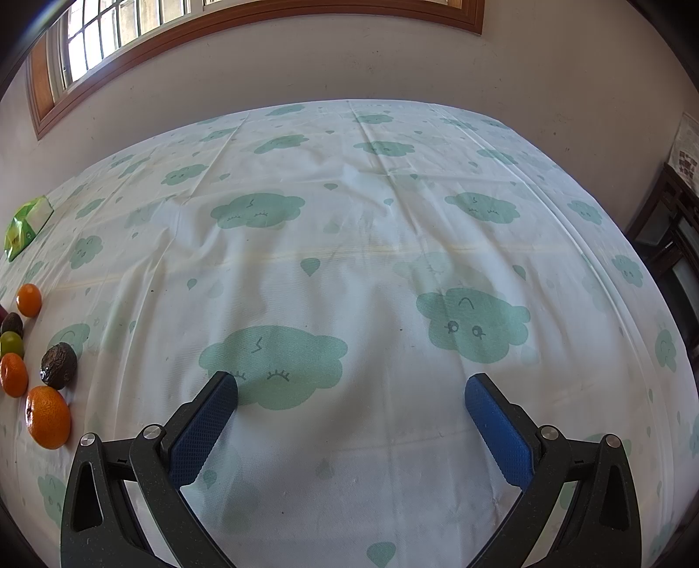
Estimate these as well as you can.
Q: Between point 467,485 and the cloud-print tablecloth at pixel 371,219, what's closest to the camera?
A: point 467,485
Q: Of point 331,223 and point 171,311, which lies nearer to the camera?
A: point 171,311
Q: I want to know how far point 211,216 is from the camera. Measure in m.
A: 0.186 m
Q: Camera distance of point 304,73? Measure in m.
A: 0.499 m
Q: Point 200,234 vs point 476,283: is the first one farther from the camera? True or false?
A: true
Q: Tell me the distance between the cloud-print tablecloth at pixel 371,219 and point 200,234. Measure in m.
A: 0.127 m
